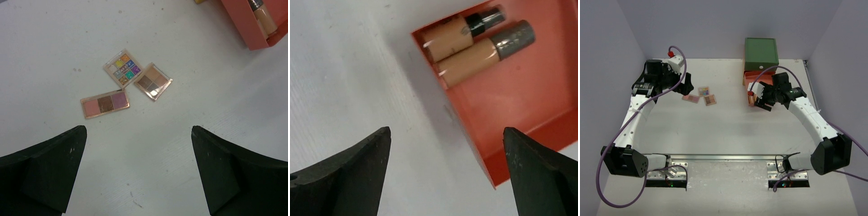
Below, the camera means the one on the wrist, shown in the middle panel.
Q1. To grab the open orange drawer located at (545, 87), do I steer left or right?
A1. right

Q2. How far into the scene is the open orange drawer located at (545, 87), counting from the camera in centimeters? Leave out the unit.
A2. 30.8

